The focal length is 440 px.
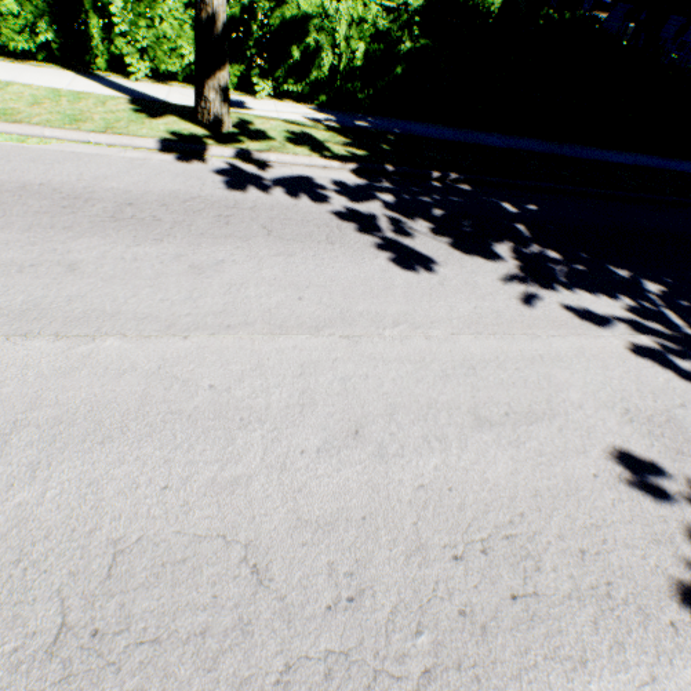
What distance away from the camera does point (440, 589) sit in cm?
317

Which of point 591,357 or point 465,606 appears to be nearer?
point 465,606

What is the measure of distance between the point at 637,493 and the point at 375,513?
246cm

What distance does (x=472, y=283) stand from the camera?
6027 mm

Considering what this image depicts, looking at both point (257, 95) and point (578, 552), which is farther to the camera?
point (257, 95)

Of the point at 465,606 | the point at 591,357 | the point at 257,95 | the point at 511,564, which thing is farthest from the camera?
the point at 257,95

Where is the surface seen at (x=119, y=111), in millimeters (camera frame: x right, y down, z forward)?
(-4084, -4240, 7512)

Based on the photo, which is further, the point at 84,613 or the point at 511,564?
the point at 511,564

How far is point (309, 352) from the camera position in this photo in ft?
14.6

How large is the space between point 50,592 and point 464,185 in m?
8.56

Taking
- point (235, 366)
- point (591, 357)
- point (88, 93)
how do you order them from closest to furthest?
point (235, 366), point (591, 357), point (88, 93)

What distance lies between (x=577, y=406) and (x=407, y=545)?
2552 millimetres

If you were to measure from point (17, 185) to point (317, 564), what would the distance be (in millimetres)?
5878

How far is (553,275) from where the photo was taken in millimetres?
6668

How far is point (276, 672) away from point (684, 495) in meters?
3.83

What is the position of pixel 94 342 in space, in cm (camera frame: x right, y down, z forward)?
(-229, -4, 396)

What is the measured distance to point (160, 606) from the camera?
8.98ft

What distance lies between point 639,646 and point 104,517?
369cm

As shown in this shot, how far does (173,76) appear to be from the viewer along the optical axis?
9.14 metres

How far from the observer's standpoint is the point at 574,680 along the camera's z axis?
2.98m

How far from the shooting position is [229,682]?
2.58m

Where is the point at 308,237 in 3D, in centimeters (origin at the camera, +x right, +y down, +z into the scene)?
(-52, -151, 598)

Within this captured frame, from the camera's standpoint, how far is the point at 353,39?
9.69 metres
